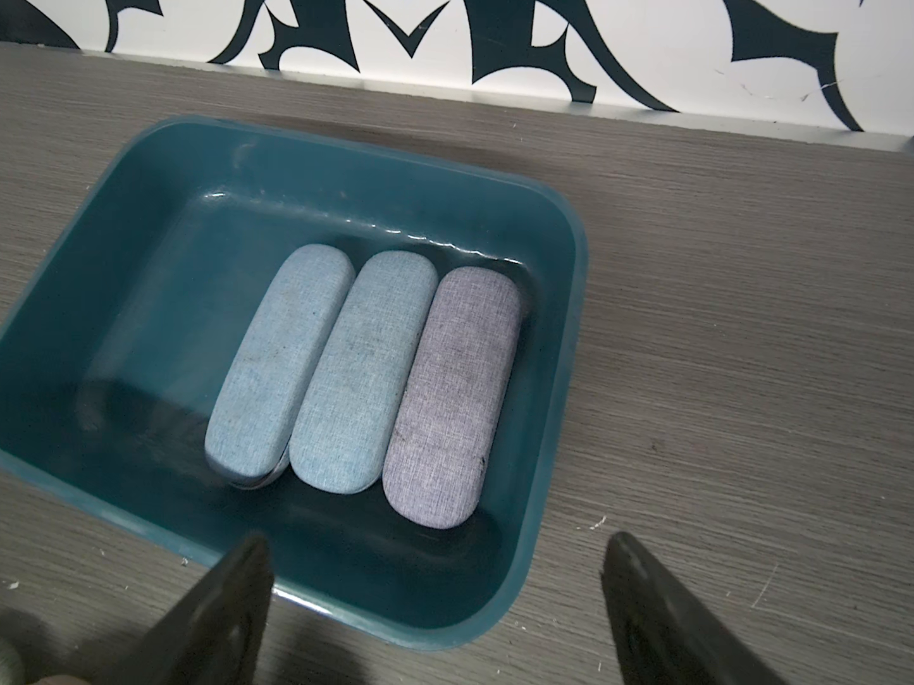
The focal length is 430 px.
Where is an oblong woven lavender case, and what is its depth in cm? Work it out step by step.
Position in the image: (434, 470)
Opposite edges: (407, 386), (500, 408)
Apparent span = sqrt((500 - 407)^2 + (408 - 386)^2) = 96 px
Real span: about 5.7 cm
Depth = focal length * real span / apparent span = 430 * 5.7 / 96 = 25.5 cm
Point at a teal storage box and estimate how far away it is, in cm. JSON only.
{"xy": [101, 370], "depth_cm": 31.7}
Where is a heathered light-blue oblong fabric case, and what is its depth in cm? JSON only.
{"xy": [257, 405], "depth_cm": 26.9}
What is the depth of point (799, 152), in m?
0.348
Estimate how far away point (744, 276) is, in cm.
31.4
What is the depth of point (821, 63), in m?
0.331
